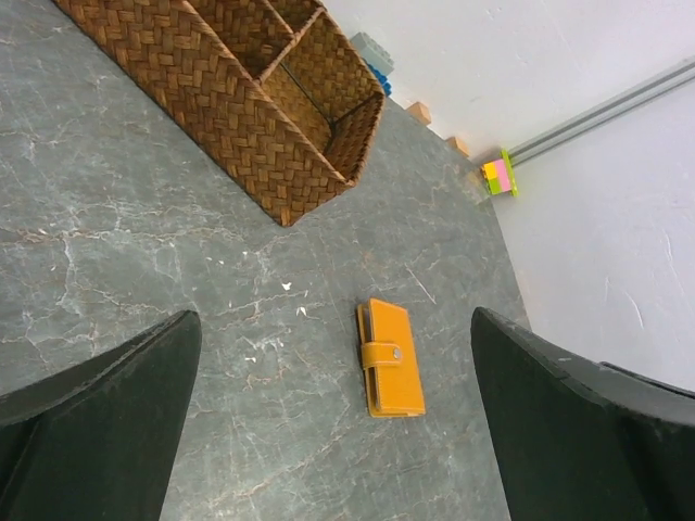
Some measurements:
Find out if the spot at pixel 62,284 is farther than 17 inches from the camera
nope
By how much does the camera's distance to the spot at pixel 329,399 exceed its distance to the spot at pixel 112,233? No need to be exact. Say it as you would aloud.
four inches
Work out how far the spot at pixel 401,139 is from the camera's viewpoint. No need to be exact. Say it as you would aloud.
twenty-seven inches
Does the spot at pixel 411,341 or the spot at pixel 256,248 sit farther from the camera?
the spot at pixel 411,341
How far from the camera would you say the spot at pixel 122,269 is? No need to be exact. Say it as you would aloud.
eleven inches
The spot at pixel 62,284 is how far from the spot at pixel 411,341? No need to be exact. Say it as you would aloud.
twelve inches
